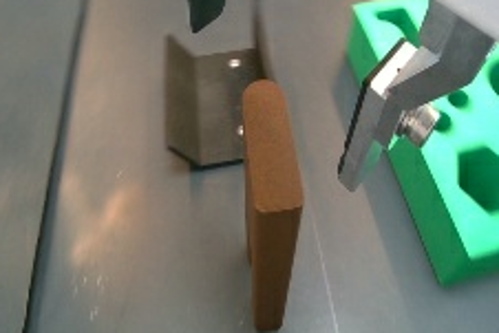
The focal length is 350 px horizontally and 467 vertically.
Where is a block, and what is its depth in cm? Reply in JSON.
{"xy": [274, 192], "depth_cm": 16.2}
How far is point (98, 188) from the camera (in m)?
0.340
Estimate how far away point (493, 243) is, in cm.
25.6
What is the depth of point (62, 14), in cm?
43.1
